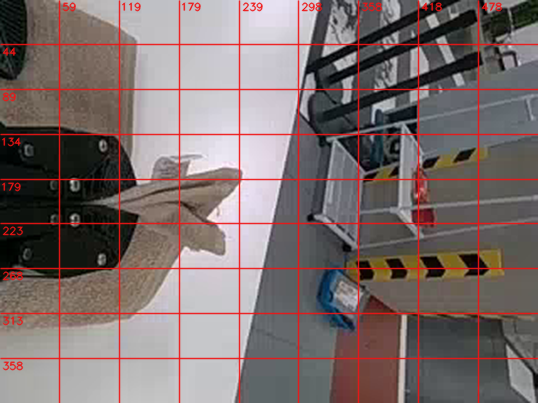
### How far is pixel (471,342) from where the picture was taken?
It's 402 cm away.

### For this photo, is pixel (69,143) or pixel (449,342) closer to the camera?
I'd say pixel (69,143).

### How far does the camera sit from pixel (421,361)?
The depth is 288 cm.

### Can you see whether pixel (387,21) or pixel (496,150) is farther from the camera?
Pixel (387,21) lies farther out.

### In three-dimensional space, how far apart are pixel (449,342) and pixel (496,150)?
approx 227 cm

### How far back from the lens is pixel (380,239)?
It's 208 cm away.

